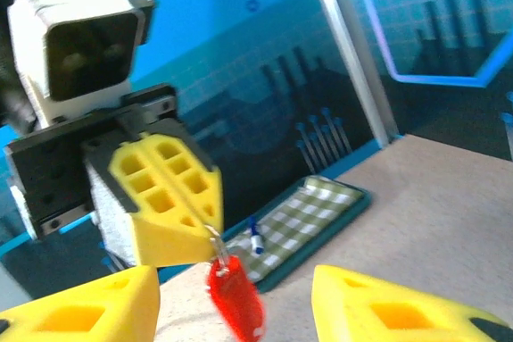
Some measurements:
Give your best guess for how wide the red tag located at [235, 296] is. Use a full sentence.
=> The red tag located at [235, 296] measures 1.9 cm across.
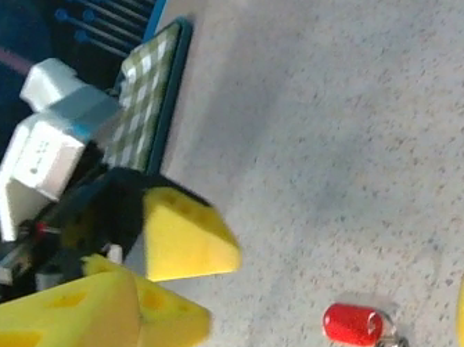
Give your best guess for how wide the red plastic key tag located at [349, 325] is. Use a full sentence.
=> The red plastic key tag located at [349, 325] measures 2.3 cm across.
